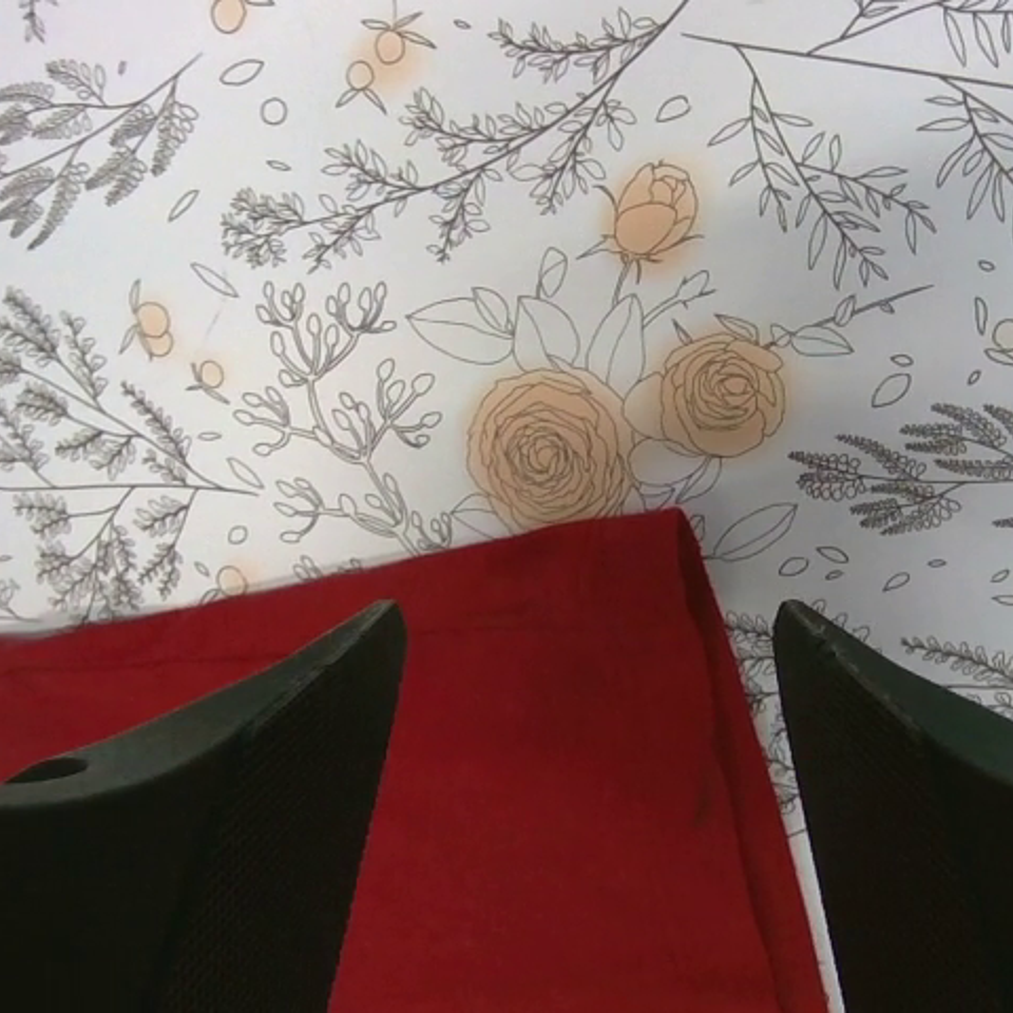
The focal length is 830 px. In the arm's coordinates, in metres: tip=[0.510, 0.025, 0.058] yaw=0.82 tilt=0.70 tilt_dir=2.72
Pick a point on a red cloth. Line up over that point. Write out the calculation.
Red cloth: at (581, 855)
Going straight down, the gripper lands at: (634, 564)
Offset right in the image ≈ -0.013 m
Offset up in the image ≈ -0.079 m
Image right, in the arm's axes = (cos(yaw), sin(yaw)) = (cos(0.82), sin(0.82)) = (0.682, 0.731)
Image up, in the arm's axes = (-sin(yaw), cos(yaw)) = (-0.731, 0.682)
Move = offset right × image right + offset up × image up = -0.013 × (0.682, 0.731) + (-0.079) × (-0.731, 0.682) = (0.049, -0.063) m
New position = tip + move = (0.510, 0.025) + (0.049, -0.063) = (0.559, -0.038) m
Length of the move = √(0.049² + (-0.063)²) = 0.080 m
Lined up before moving (within 0.02 m)? 0.080 ≥ 0.02, so no
